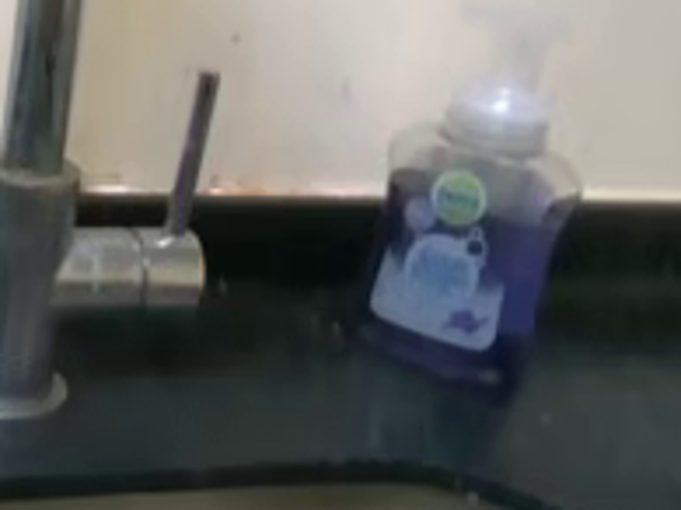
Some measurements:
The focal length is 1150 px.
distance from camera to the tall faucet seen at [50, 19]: 38 cm
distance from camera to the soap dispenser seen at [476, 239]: 52 cm
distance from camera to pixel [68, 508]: 39 cm
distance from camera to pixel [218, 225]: 54 cm
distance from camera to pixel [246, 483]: 43 cm
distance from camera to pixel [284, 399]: 48 cm
